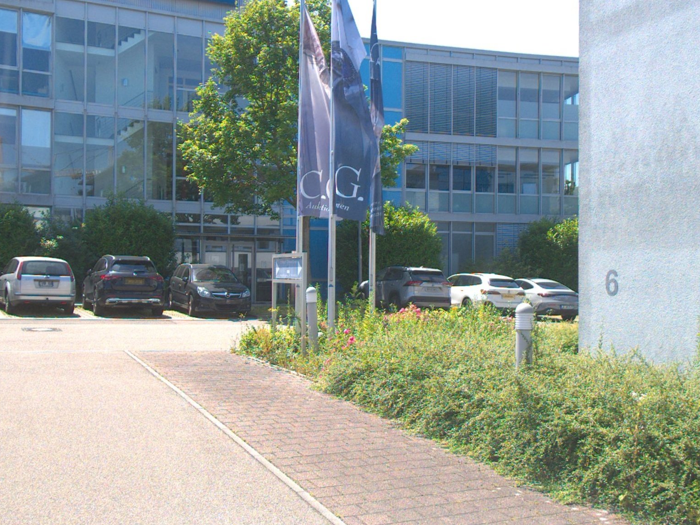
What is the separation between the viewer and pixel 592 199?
1231 centimetres

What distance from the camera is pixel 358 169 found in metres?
11.6

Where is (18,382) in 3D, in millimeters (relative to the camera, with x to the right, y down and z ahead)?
(-4137, 1426, 9124)

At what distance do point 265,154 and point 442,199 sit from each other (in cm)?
1352

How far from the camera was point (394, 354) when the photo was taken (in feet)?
26.7

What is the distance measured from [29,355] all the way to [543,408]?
8810 mm

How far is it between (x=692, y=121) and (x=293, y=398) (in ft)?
21.9

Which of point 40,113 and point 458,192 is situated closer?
point 40,113

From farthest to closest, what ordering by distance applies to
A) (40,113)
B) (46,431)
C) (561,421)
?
(40,113)
(46,431)
(561,421)

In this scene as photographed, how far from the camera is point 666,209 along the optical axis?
35.5 ft

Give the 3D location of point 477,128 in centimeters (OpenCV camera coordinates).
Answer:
(622, -625, 3611)

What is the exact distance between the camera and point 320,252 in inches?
1329

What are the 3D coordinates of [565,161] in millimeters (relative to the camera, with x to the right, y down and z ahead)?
(11294, -5060, 38896)

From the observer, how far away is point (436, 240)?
3134 cm

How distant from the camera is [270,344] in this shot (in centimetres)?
1191

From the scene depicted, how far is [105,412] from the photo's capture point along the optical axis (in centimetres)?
752

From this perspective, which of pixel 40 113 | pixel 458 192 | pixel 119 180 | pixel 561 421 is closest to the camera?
pixel 561 421

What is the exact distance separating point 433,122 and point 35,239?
19.1 m

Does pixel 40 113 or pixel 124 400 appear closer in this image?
pixel 124 400

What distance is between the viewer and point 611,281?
11850 mm

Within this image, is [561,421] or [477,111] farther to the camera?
[477,111]

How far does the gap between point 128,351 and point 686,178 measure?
30.6 ft

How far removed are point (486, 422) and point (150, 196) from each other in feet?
91.3
